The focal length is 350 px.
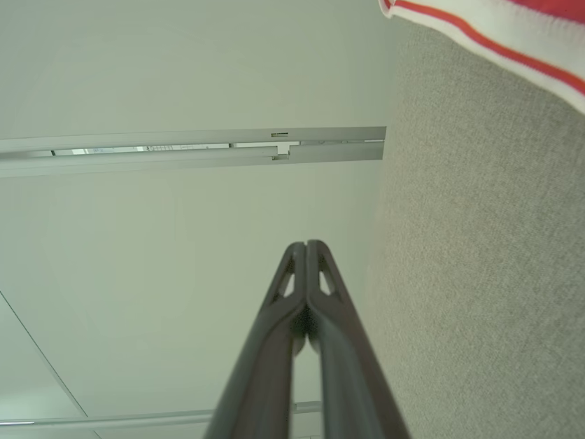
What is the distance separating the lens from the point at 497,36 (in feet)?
0.39

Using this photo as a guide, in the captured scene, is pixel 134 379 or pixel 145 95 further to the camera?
pixel 134 379

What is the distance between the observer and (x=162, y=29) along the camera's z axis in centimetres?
58.0

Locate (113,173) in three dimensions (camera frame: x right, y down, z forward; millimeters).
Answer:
(-367, -93, 705)

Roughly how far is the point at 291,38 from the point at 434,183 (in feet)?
1.53

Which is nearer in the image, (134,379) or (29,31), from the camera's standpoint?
(29,31)

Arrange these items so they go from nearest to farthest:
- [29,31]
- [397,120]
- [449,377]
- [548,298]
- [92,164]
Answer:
[548,298] < [449,377] < [397,120] < [29,31] < [92,164]

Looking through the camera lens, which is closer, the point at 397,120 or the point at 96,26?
the point at 397,120

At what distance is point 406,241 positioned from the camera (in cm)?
32.2

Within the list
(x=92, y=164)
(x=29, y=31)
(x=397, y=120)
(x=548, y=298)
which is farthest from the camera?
(x=92, y=164)

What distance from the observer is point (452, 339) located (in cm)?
24.6

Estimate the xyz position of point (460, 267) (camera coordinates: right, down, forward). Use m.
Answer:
(0.113, 0.032, 0.228)

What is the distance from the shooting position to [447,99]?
9.41 inches

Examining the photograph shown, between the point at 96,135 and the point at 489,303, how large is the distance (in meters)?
0.71

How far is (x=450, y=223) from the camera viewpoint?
0.24 metres

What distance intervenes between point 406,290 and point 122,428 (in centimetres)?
126.0

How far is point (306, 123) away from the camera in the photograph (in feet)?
2.25

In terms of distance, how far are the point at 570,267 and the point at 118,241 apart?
825 millimetres

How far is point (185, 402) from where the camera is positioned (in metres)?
1.11

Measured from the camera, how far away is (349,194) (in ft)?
2.51

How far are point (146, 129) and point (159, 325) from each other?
1.760ft

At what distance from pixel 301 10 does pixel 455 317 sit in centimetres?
55.4

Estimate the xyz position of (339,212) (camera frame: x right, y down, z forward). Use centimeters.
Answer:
(10.6, -1.5, 78.5)
